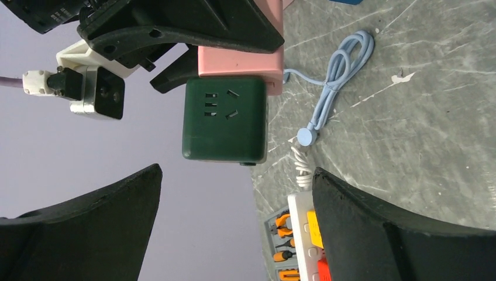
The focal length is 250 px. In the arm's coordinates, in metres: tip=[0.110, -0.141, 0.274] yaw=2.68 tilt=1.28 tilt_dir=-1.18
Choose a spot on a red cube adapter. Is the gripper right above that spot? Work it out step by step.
Red cube adapter: at (221, 61)
Spot straight below the gripper: (494, 142)
Error right in the image ≈ -0.039 m
Error up in the image ≈ 0.065 m
Image right, in the arm's axes = (cos(yaw), sin(yaw)) = (cos(2.68), sin(2.68)) = (-0.895, 0.445)
Image up, in the arm's axes = (-sin(yaw), cos(yaw)) = (-0.445, -0.895)
Move = error right × image right + error up × image up = -0.039 × (-0.895, 0.445) + 0.065 × (-0.445, -0.895) = (0.006, -0.076) m
Target = tip + move = (0.110, -0.141) + (0.006, -0.076) = (0.116, -0.217) m
Distance to move = √(0.006² + (-0.076)²) = 0.076 m
Lined up (within 0.02 m)? 0.076 ≥ 0.02, so no
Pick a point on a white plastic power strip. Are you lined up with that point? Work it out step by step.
White plastic power strip: at (300, 200)
Spot straight below the gripper: (494, 142)
Error right in the image ≈ -0.223 m
Error up in the image ≈ -0.145 m
Image right, in the arm's axes = (cos(yaw), sin(yaw)) = (cos(2.68), sin(2.68)) = (-0.895, 0.445)
Image up, in the arm's axes = (-sin(yaw), cos(yaw)) = (-0.445, -0.895)
Move = error right × image right + error up × image up = -0.223 × (-0.895, 0.445) + (-0.145) × (-0.445, -0.895) = (0.264, 0.031) m
Target = tip + move = (0.110, -0.141) + (0.264, 0.031) = (0.374, -0.110) m
Distance to move = √(0.264² + 0.031²) = 0.266 m
Lined up (within 0.02 m)? 0.266 ≥ 0.02, so no
